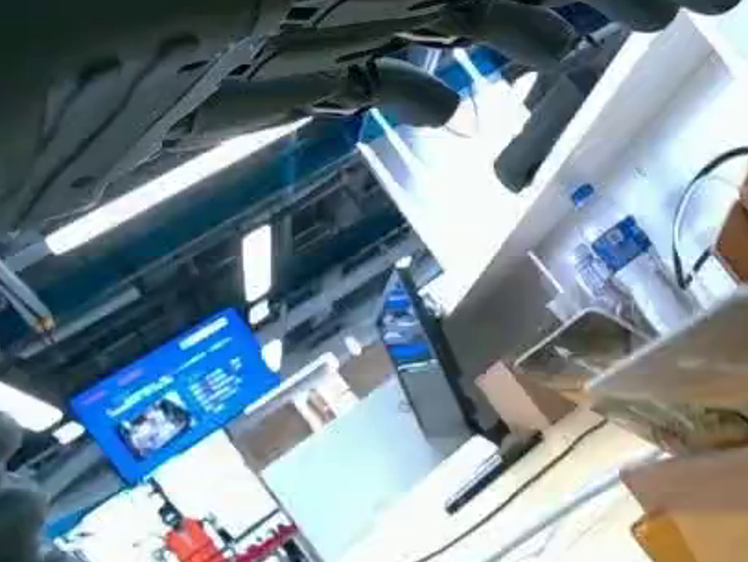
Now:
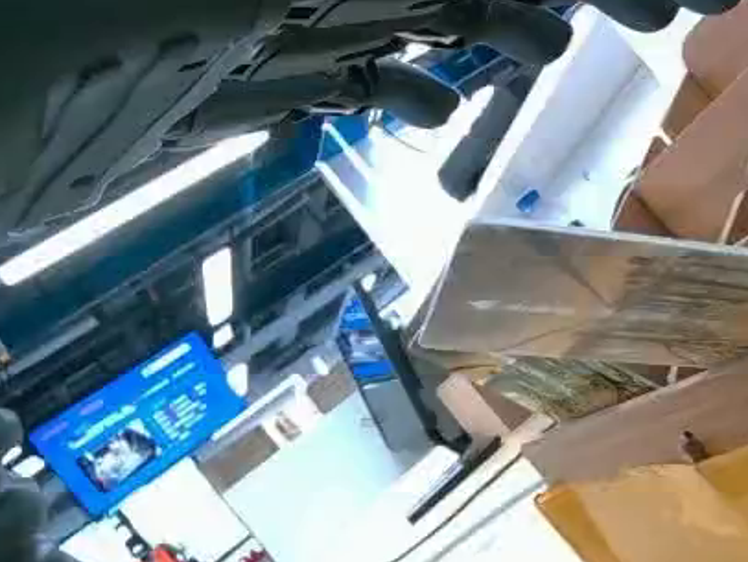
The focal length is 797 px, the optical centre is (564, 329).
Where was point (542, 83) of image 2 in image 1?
[610, 76]
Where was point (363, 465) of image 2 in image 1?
[397, 449]
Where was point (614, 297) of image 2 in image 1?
out of view
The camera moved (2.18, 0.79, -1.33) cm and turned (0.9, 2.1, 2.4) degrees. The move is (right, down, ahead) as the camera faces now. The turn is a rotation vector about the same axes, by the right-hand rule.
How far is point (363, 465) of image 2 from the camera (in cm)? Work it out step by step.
Same point in image 1: (397, 449)
Lens distortion: small
Corrected for the turn = (397, 449) rotated by (-0.9, -2.1, -2.4) degrees = (371, 470)
Parallax in x = 371 - 363 = 8 px, too small to triangulate
Estimated depth: about 160.7 cm
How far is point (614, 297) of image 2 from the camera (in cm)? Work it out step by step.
Same point in image 1: out of view, so can't triangulate
Estimated depth: about 10.1 cm
